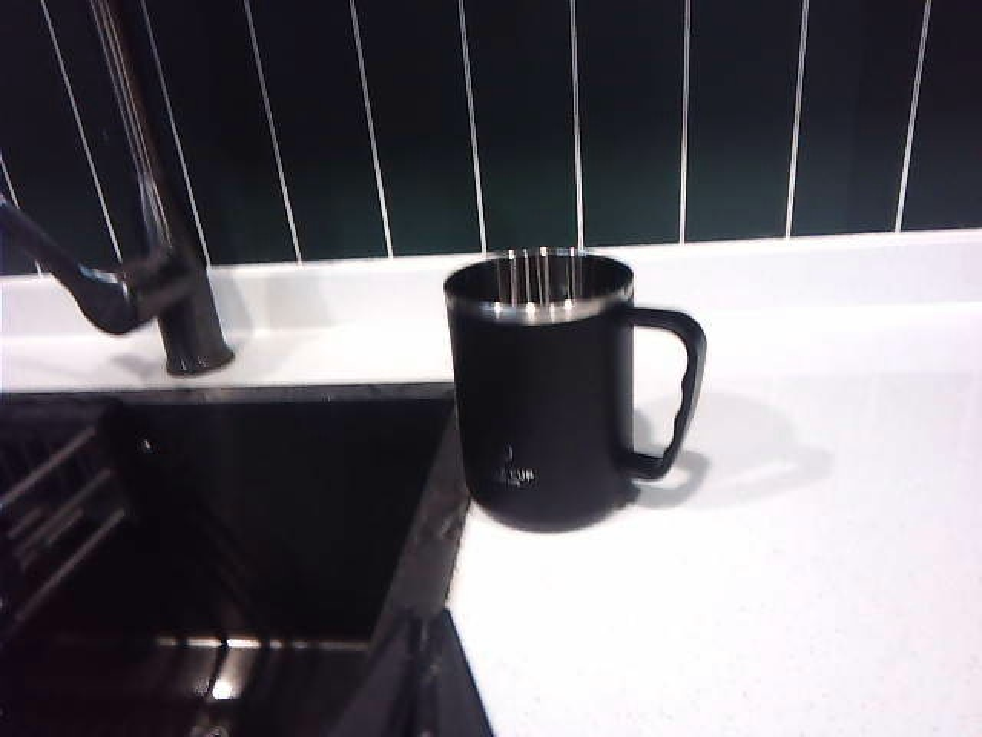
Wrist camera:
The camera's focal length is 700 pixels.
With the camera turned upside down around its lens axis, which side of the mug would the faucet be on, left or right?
right
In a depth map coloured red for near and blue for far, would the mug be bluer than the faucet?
no
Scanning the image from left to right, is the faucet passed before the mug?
yes
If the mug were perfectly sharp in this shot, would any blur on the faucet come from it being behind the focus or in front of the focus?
behind the focus
